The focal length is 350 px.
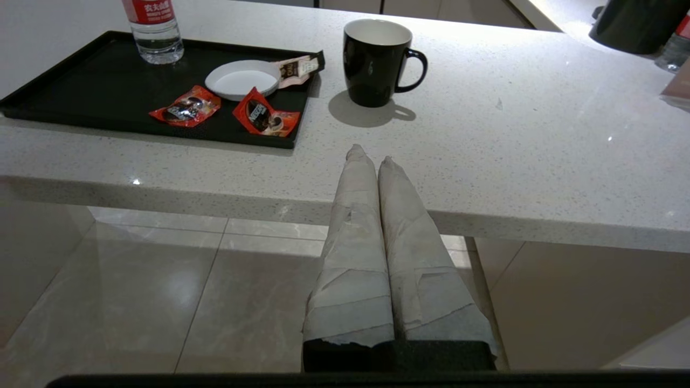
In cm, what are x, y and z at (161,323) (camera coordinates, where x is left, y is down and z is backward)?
(57.8, 40.0, -107.6)

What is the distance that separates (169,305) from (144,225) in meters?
0.353

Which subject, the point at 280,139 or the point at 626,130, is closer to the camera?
the point at 280,139

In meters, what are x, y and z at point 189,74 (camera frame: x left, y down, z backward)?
(0.231, -0.177, -0.506)

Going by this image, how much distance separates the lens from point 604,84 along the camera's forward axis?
2.025 feet

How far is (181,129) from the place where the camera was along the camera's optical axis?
1.312 ft

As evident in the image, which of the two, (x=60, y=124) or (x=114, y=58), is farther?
(x=114, y=58)

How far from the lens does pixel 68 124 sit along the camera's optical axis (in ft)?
1.314

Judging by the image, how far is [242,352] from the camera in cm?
104.3

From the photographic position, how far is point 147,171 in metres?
0.361

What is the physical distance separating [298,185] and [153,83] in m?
0.283

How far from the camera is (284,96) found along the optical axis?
48.7cm

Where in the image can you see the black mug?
(377, 60)

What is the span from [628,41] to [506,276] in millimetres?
666

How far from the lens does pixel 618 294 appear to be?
636 mm

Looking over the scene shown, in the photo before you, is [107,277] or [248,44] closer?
[248,44]

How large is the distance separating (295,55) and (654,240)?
1.791 ft

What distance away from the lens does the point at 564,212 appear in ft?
1.257

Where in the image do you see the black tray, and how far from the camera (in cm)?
(102, 92), 45.2 cm
